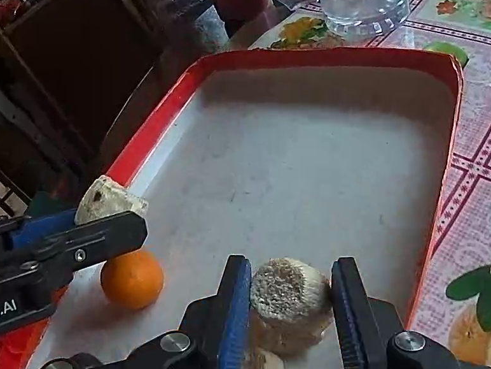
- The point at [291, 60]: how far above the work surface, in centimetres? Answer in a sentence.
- Its height is 2.4 cm.
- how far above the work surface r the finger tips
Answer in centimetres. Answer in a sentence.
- The drop is 5.8 cm.
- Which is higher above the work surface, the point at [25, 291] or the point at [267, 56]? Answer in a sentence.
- The point at [25, 291] is higher.
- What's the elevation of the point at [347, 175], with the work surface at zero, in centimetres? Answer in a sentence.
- Its height is 0.0 cm.
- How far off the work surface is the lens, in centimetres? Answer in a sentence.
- It's 17.3 cm up.
